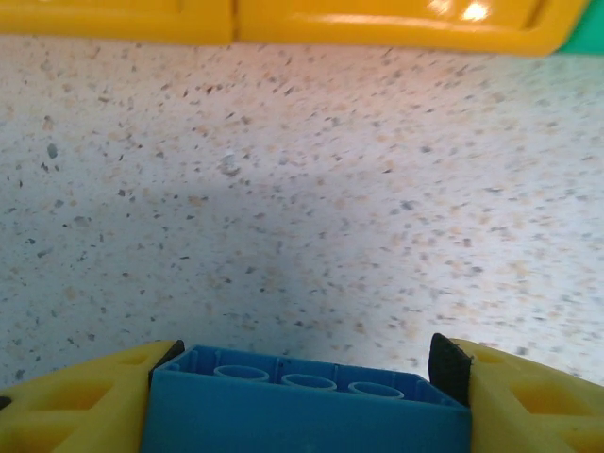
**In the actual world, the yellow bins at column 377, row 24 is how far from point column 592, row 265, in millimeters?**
around 135 mm

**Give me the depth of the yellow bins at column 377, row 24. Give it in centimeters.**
around 12.5 cm

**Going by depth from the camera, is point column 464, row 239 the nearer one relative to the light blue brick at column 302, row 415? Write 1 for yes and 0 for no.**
0

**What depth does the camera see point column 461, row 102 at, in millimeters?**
around 161 mm

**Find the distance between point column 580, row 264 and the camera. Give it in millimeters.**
around 156 mm

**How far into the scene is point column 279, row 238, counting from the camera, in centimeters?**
around 14.0 cm

